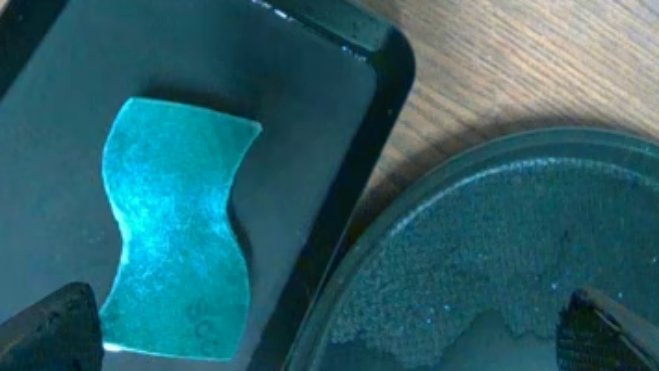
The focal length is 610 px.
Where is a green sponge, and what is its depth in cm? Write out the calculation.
Position in the image: (175, 147)
Edge pixels: (168, 355), (184, 107)
Apparent span = sqrt((184 - 168)^2 + (355 - 107)^2) = 249 px
True span: about 11.2 cm
Distance from the camera = focal length * true span / apparent span = 610 * 11.2 / 249 = 27.4 cm
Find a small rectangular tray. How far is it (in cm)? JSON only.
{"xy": [155, 12], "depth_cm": 32.7}
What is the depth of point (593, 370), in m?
0.085
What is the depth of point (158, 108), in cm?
28.6
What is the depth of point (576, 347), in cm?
9.1
